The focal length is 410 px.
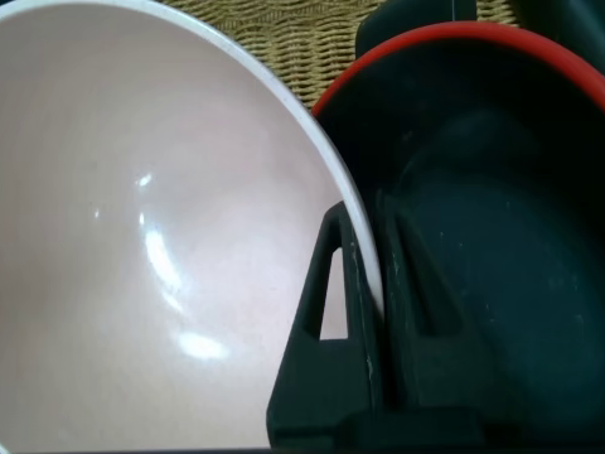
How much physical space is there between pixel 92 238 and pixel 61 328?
0.033 m

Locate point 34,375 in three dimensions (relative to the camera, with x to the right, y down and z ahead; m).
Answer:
(-0.091, 0.051, 0.145)

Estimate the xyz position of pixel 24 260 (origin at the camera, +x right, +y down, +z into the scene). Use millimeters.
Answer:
(-97, 12, 149)

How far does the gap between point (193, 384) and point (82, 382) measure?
38mm

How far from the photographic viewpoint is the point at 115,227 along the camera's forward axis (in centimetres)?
15.8

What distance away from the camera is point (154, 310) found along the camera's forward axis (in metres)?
0.158

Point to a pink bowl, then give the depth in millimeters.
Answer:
(125, 216), 158 millimeters

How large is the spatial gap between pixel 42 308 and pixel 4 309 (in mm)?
11

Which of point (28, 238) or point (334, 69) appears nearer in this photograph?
point (28, 238)

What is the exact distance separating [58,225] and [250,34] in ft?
0.621

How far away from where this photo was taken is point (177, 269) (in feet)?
0.522

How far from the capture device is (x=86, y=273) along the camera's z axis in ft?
0.512

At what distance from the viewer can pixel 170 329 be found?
0.156 m

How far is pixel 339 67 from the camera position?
259 mm

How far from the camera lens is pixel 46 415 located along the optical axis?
14.2 centimetres

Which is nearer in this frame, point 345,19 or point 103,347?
point 103,347

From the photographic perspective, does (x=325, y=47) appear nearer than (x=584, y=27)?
No

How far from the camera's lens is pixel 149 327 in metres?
0.156
